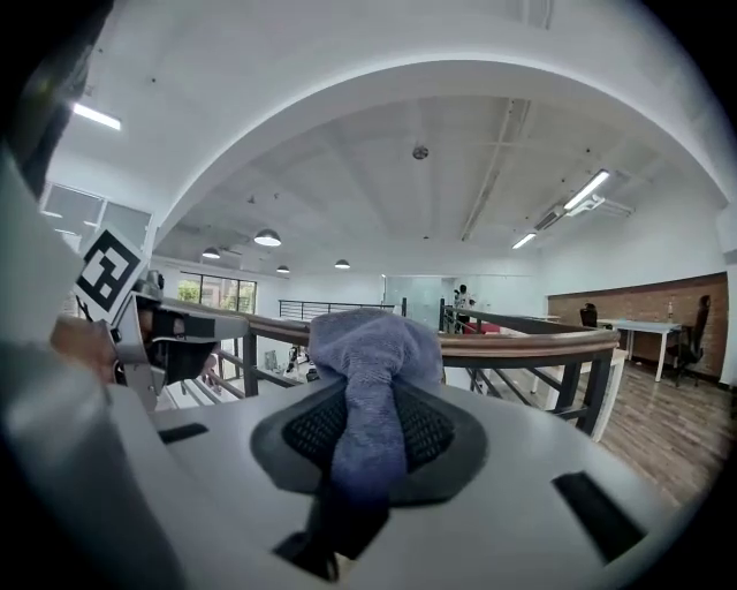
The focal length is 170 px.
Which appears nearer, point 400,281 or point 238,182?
point 238,182

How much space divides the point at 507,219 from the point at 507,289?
2.579 m

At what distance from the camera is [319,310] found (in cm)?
793.2

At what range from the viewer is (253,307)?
291.70 inches

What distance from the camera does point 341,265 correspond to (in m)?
5.743

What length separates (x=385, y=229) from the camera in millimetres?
6017

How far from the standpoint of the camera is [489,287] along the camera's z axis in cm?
552.7

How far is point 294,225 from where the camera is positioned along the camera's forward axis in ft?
17.918

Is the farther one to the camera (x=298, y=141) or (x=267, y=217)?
(x=267, y=217)

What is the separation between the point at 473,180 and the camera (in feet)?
9.747

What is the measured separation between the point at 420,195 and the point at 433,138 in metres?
1.663

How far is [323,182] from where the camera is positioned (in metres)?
3.472

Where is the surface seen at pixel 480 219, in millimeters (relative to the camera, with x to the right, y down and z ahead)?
(3179, -2027, 4263)

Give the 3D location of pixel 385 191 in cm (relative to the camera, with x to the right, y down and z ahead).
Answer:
(37.5, -234.8, 380.0)

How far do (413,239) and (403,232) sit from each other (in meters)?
0.654

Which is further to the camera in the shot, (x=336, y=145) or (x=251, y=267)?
(x=251, y=267)

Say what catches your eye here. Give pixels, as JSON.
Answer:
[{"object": "handrail", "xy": [530, 346]}, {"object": "cloth", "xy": [371, 352]}]

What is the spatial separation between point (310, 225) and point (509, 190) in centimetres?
570.1
